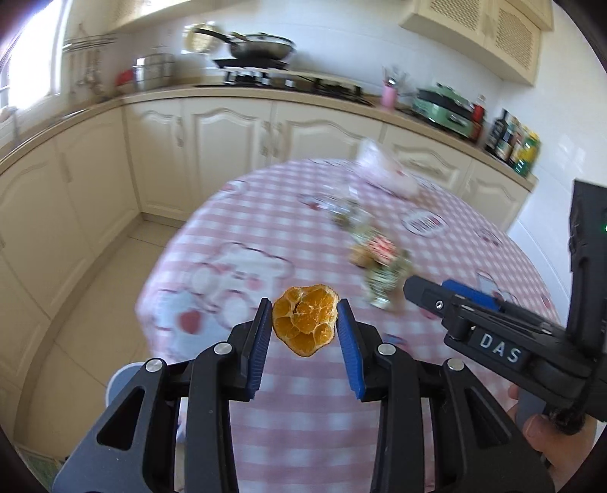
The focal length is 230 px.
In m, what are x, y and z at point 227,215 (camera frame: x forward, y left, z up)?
(0.246, 0.083, 0.034)

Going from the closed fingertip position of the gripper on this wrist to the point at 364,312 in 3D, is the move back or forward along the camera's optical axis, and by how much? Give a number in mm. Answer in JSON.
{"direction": "forward", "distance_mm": 50}

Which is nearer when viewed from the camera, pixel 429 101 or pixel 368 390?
pixel 368 390

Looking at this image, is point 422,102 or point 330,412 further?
point 422,102

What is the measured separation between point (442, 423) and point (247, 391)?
62mm

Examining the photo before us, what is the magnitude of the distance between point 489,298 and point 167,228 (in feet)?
4.760

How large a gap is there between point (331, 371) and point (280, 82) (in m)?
0.995

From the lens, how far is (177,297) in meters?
0.160

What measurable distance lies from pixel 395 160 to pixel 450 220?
0.440 feet

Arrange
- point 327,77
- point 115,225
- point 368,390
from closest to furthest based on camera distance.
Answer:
point 368,390 < point 327,77 < point 115,225

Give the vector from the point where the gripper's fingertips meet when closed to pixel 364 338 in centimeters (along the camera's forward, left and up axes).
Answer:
(-4.5, -2.4, -0.1)

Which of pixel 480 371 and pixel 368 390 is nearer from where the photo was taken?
pixel 368 390

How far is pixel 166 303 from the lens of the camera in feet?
0.506

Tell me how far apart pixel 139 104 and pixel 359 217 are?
1.146 metres

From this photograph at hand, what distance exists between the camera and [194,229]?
22.2 cm

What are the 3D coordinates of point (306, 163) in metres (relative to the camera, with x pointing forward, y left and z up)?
(0.383, -0.005, 0.142)

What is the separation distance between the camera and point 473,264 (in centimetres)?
25.2

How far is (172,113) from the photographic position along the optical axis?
0.778m

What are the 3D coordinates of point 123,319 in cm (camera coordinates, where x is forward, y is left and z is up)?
(76.0, 77.8, -31.7)

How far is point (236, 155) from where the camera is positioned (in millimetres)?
890

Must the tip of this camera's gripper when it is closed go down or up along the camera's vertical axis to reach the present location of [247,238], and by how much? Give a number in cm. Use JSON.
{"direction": "up", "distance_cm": 4.3}

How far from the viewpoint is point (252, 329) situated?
88mm

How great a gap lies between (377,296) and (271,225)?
0.129 meters

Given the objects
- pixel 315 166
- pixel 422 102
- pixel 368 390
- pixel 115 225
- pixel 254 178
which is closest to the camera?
pixel 368 390

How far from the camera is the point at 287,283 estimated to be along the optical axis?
7.53 inches

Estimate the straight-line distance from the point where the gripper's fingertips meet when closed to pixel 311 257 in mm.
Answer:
92

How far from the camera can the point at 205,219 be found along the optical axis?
235 millimetres
